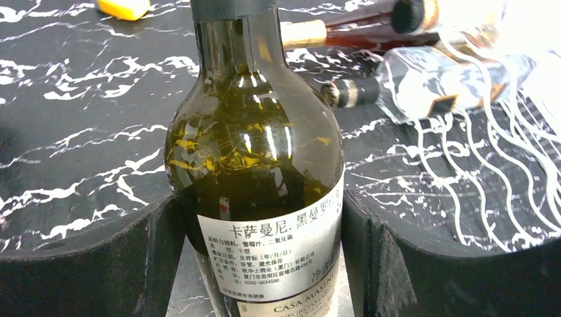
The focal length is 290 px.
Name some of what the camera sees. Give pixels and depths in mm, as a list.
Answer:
- wine bottle (255, 152): 89 mm

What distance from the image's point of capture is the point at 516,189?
35.6cm

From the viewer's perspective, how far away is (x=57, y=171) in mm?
258

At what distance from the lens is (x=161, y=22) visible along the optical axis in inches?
13.78

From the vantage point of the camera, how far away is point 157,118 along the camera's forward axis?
298 mm

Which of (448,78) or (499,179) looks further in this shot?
(499,179)

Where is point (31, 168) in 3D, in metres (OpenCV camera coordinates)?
(-0.224, 0.006, 0.254)

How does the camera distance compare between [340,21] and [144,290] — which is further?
[340,21]

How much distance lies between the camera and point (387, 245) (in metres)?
0.074

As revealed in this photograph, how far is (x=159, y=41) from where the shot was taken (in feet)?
1.109

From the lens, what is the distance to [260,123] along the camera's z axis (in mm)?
90

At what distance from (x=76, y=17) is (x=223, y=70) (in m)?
0.351

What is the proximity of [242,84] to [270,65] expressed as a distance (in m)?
0.011

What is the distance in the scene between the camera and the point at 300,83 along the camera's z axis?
101 mm

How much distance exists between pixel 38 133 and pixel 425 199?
15.85 inches

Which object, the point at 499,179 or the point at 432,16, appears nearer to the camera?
the point at 432,16

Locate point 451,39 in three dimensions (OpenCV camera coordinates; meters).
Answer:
(0.165, -0.119, 0.275)

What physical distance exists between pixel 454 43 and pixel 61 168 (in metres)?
0.392
